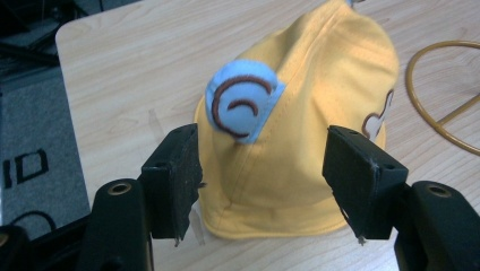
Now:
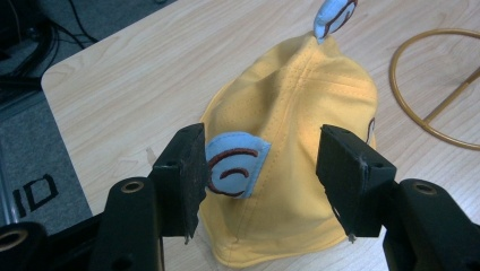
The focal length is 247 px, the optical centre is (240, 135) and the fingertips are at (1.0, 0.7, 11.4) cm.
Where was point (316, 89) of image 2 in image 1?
[337, 48]
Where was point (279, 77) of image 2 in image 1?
[302, 20]
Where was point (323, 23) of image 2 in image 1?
out of view
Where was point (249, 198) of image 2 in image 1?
[254, 144]
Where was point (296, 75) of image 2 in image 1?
[320, 21]
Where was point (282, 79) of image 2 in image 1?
[305, 22]
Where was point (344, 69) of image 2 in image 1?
[368, 32]
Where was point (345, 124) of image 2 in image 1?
[362, 90]
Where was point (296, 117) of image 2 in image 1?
[312, 72]
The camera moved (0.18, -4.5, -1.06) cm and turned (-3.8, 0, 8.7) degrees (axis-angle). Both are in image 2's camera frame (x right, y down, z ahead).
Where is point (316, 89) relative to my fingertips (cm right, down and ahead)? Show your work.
In image 1: (337, 48)
Lens distortion: small
Corrected for the turn = (337, 48) rotated by (3.8, 0, -8.7) degrees = (324, 15)
Disparity in y = 15 − 89 = -74 px
Pixels from centre = 15 − 135 = -120 px
Depth = (focal length × move down − pixels from centre × move ahead) ÷ disparity = (247 × (-4.5) − (-120) × (-1.06)) ÷ (-74) = (-1111.5 − 127.2) ÷ (-74) = -1238.7 ÷ (-74) = 16.7 cm
Right of the camera = (x − centre x) × depth ÷ focal length = (316 − 240) × 16.7 ÷ 247 = 5.1 cm
Down from the camera = (y − centre y) × depth ÷ focal length = (89 − 135) × 16.7 ÷ 247 = -3.1 cm
From the fingertips = (right, down, depth) − fingertips = (5.1, -3.1, 16.7) − (1.0, 0.7, 11.4) = (4.1, -3.8, 5.3) cm
Would closing now pinch that exact spot? no
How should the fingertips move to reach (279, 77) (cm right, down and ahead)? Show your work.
In image 1: (302, 20)
Lens distortion: small
Corrected for the turn = (302, 20) rotated by (3.8, 0, -8.7) degrees = (284, -9)
Disparity in y = -9 − 77 = -86 px
Pixels from centre = -9 − 135 = -144 px
Depth = (focal length × move down − pixels from centre × move ahead) ÷ disparity = (247 × (-4.5) − (-144) × (-1.06)) ÷ (-86) = (-1111.5 − 152.64) ÷ (-86) = -1264.14 ÷ (-86) = 14.7 cm
Right of the camera = (x − centre x) × depth ÷ focal length = (279 − 240) × 14.7 ÷ 247 = 2.3 cm
Down from the camera = (y − centre y) × depth ÷ focal length = (77 − 135) × 14.7 ÷ 247 = -3.5 cm
From the fingertips = (right, down, depth) − fingertips = (2.3, -3.5, 14.7) − (1.0, 0.7, 11.4) = (1.3, -4.2, 3.3) cm
Would closing now pinch that exact spot? no
